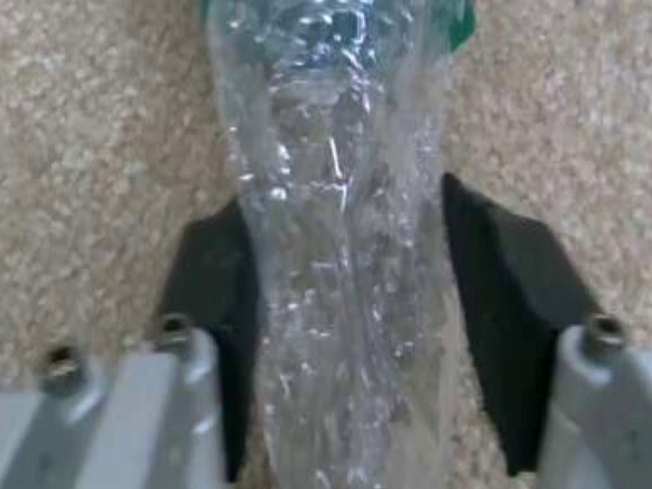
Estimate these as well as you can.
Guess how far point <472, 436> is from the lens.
0.154 meters
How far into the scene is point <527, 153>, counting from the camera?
0.165 meters
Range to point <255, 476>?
0.146 meters
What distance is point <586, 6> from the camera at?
0.172 meters
